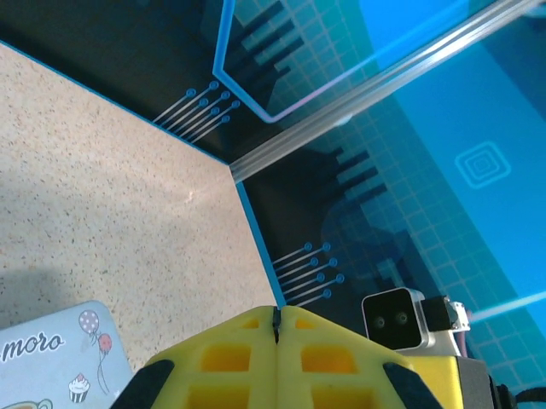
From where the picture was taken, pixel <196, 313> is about 46 centimeters away.
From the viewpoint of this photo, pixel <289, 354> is 7 centimeters away.
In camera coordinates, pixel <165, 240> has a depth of 48 centimeters.
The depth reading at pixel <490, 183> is 62 centimeters.
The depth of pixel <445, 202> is 65 centimeters.
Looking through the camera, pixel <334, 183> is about 76 centimeters away.
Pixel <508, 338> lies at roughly 56 centimeters from the camera.
